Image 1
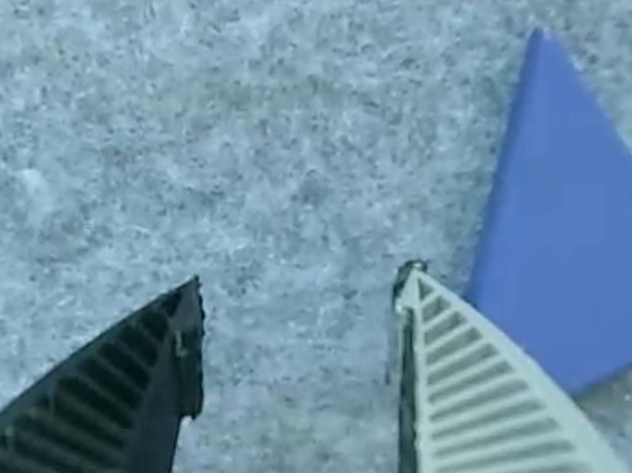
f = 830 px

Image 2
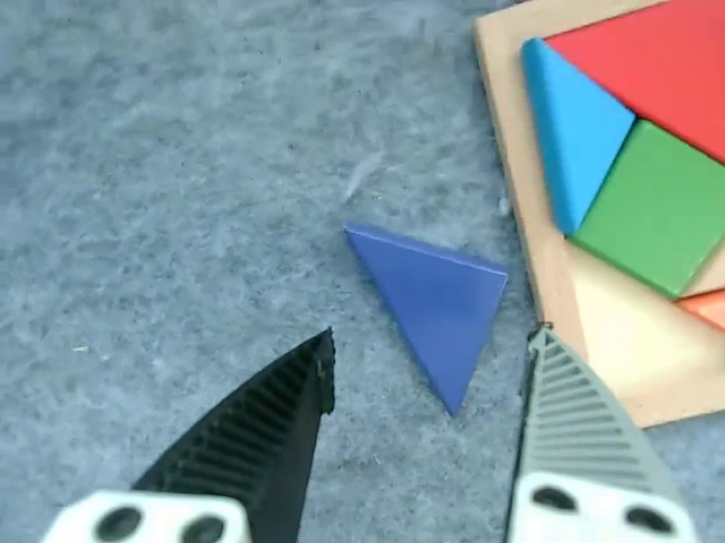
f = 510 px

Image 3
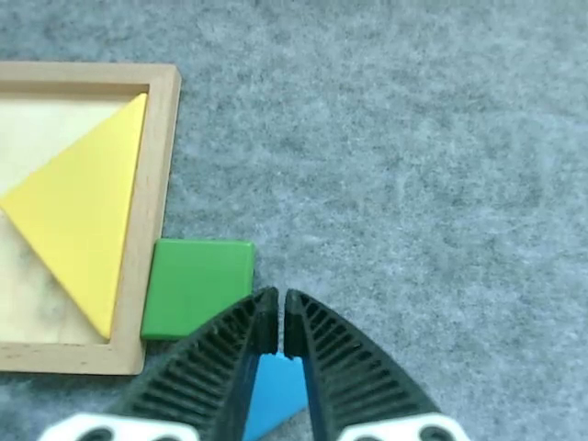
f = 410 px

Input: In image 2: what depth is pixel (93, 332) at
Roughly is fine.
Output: 16 cm or so.
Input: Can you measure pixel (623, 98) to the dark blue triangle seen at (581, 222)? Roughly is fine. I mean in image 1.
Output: approx 2 cm
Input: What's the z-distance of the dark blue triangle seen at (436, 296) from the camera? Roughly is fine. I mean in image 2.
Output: It's about 15 cm away.
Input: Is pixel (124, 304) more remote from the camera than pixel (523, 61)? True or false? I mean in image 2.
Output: true
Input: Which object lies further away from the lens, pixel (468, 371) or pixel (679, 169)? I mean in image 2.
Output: Pixel (468, 371), by depth.
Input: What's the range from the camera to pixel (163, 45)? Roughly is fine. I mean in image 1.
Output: Roughly 13 cm.
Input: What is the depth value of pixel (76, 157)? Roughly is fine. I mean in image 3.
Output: Its depth is about 16 cm.
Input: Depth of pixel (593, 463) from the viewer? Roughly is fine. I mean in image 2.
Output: Maybe 8 cm.
